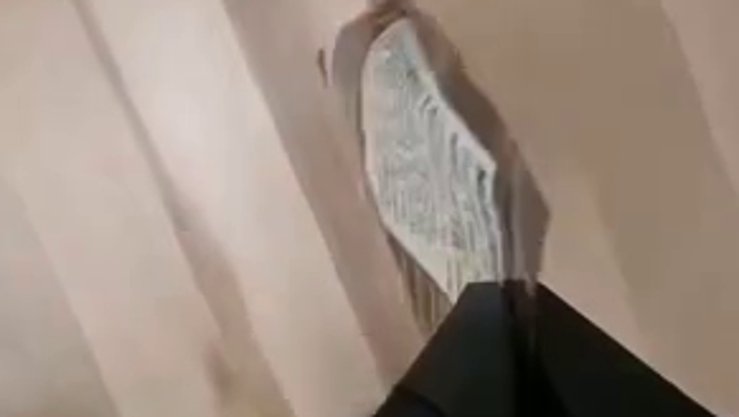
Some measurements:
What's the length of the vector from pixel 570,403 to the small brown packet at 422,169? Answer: 6.2cm
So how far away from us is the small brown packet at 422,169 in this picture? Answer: 12.8cm
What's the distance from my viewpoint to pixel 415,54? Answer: 13.5cm
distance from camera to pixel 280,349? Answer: 29.8cm
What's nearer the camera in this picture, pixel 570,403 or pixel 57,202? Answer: Pixel 570,403
